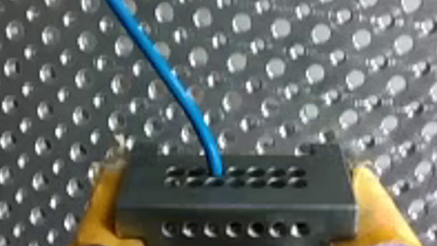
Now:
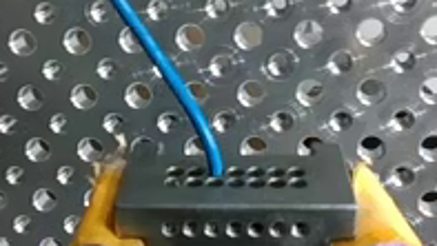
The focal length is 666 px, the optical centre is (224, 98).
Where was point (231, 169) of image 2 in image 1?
on the gripper
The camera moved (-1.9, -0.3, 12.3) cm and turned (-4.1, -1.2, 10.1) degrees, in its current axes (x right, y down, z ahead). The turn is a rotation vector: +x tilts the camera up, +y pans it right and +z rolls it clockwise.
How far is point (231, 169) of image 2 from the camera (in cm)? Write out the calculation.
Match in image 1: it moves with the camera, so can't triangulate
Estimated depth ≈ 13.1 cm
